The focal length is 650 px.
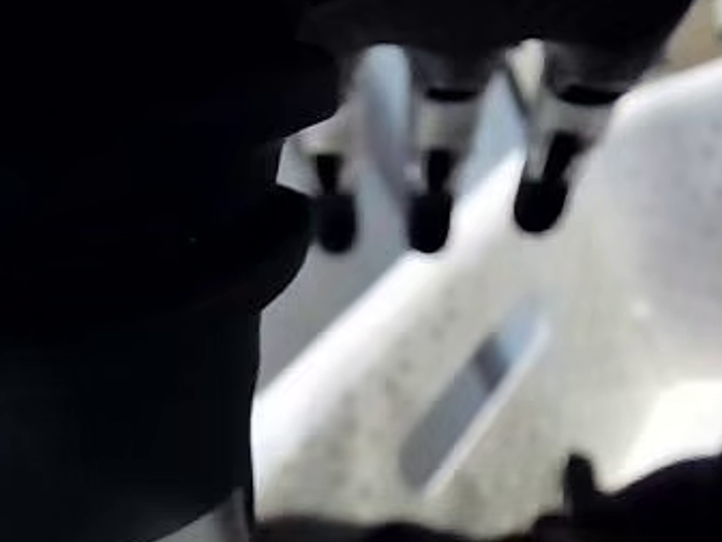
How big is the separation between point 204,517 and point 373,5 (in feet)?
0.187

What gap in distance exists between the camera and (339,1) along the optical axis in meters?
0.065

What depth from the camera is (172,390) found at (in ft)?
0.205

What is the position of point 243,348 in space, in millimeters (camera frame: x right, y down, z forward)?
(-12, 8, 67)

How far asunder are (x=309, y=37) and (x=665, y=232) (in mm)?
260

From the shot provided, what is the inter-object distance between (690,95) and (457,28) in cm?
22.6

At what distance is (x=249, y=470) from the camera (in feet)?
0.250

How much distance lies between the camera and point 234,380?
0.224 feet

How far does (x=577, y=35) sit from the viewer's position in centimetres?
7.3

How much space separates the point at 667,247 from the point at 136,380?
0.902ft

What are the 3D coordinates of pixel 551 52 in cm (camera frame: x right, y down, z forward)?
(2.4, -2.7, 8.1)

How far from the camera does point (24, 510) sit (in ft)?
0.208

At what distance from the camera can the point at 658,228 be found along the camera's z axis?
28.2 centimetres

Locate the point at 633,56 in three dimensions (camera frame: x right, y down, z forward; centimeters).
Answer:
(3.3, -2.6, 7.7)

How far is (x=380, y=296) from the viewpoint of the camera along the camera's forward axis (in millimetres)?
206

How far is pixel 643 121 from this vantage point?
0.271 metres

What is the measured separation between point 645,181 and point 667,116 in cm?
2.8
